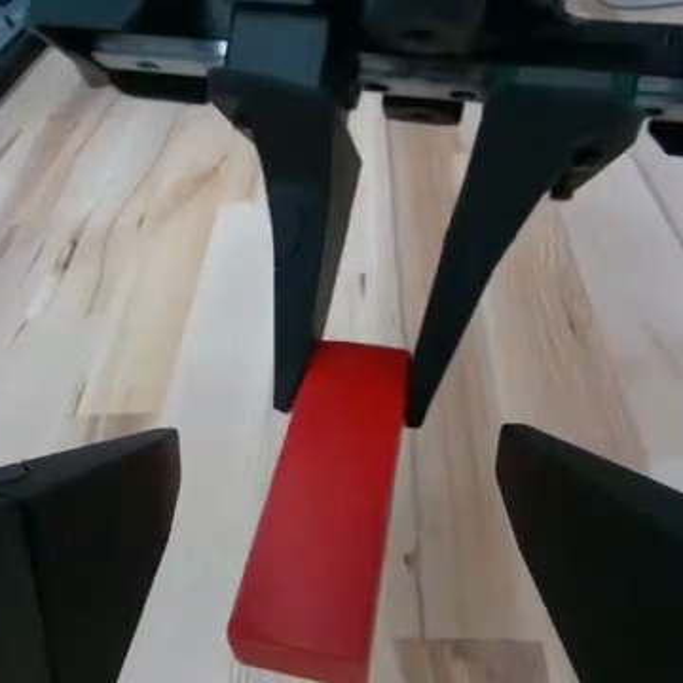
Across and up/down, how far is the red block seen at column 300, row 632 from where the TCP is pointing? left by 0.6 centimetres; down by 2.7 centimetres
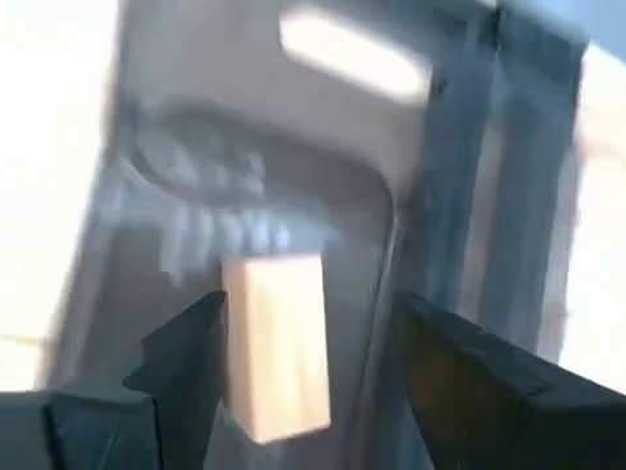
Across and up/down, how far is the pale wood block seen at column 279, row 377 from where the TCP is pointing? left by 0.7 centimetres; down by 3.6 centimetres
